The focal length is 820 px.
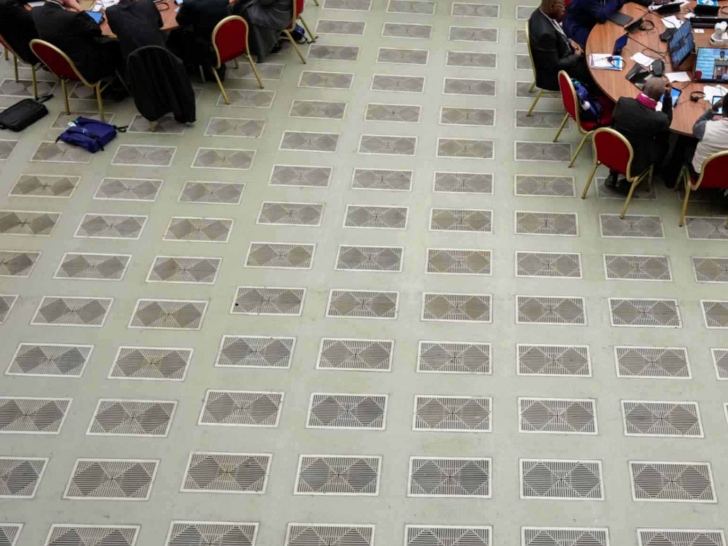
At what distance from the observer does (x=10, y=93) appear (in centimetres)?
964

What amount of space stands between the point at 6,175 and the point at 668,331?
253 inches

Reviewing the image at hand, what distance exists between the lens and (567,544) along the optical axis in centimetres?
537

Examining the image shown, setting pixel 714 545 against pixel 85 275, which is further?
pixel 85 275

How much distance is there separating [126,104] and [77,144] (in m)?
0.86

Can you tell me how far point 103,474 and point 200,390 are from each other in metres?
0.93

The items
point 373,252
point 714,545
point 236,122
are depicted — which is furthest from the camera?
point 236,122

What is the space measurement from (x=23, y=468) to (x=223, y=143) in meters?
3.93

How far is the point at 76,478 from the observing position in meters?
6.12

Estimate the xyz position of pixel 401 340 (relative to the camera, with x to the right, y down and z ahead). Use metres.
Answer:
(0.34, 0.57, 6.80)

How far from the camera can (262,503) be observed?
5.84 m

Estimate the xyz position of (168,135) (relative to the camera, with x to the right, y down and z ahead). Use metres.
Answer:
(-1.93, -1.37, 9.01)

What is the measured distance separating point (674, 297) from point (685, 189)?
1.30 meters

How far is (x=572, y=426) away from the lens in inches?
238

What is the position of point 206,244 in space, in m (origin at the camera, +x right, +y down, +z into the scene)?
(-1.37, -0.23, 7.77)

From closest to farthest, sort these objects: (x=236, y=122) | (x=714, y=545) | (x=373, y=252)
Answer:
(x=714, y=545)
(x=373, y=252)
(x=236, y=122)

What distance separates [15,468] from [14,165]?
3611 millimetres

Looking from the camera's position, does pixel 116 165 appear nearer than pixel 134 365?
No

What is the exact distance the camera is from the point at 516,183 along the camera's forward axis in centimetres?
812

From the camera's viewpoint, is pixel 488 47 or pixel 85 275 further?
pixel 488 47

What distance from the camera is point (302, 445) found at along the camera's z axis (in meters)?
6.16

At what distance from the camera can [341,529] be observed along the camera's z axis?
18.5 ft

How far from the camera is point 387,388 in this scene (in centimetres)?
646
